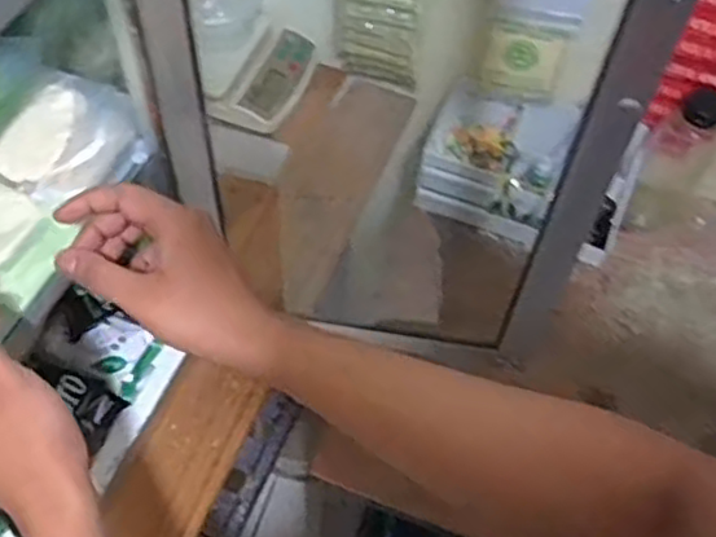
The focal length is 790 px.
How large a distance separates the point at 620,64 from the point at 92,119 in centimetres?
35.3

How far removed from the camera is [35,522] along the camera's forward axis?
1.243 ft

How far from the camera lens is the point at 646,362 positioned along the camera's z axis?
0.889 metres

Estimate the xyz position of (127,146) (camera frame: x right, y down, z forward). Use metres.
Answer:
(-0.173, -0.091, 0.566)

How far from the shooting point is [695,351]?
2.934 feet

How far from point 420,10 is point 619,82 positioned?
18.06 inches

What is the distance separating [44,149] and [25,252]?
0.080 metres

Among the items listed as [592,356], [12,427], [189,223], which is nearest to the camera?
[12,427]

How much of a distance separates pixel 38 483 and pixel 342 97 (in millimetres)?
692

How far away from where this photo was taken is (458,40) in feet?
2.976

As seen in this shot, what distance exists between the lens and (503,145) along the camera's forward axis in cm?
93.1

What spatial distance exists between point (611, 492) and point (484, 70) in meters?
0.609

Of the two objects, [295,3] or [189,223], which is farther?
[295,3]

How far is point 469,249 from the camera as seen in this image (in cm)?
96.9

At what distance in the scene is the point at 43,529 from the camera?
37.7cm

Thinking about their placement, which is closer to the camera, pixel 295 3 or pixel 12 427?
pixel 12 427

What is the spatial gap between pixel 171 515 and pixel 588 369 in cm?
45.7

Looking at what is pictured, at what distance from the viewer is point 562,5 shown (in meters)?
0.814

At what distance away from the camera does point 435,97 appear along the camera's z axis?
0.971 meters

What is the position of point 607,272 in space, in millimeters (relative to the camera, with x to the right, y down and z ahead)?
(282, 0, 952)

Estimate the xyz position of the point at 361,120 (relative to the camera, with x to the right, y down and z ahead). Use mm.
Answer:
(3, -188, 992)

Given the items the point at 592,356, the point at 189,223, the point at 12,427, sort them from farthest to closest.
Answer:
the point at 592,356 > the point at 189,223 > the point at 12,427
